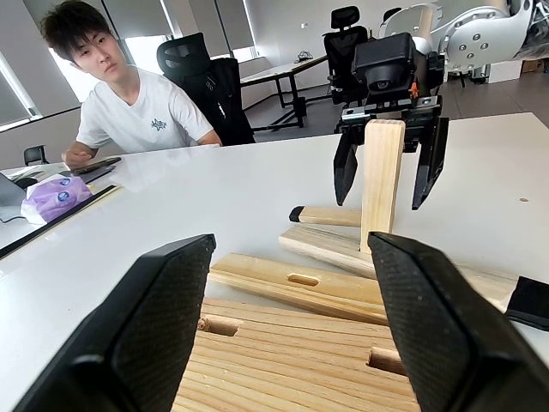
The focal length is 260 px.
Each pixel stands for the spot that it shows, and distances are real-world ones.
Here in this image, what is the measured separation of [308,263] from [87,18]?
1.022 m

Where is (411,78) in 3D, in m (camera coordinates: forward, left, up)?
(0.195, -0.096, 0.108)

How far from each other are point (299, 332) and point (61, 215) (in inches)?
25.18

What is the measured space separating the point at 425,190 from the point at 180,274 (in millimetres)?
183

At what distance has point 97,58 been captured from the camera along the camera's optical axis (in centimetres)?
82.8

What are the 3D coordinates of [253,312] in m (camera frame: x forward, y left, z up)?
(0.215, 0.025, -0.074)

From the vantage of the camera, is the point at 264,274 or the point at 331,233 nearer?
the point at 264,274

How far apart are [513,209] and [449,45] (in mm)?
184

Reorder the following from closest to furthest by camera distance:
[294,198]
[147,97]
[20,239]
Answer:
[294,198] < [20,239] < [147,97]

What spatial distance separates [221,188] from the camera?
51.9 centimetres

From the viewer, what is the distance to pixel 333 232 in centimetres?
32.1

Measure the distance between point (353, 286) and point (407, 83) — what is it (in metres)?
0.163

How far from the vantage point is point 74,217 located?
1.858 feet

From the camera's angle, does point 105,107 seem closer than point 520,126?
No

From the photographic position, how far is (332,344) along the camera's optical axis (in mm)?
177

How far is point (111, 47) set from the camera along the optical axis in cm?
84.4

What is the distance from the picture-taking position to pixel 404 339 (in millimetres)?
72

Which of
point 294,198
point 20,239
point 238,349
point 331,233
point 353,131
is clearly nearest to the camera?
point 238,349

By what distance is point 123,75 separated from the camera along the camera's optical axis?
925 mm

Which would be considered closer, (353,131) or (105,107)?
(353,131)

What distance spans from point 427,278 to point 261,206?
1.206ft

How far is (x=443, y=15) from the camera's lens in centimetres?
23.2

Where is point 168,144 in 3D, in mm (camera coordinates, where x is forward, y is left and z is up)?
(1082, 476, 326)
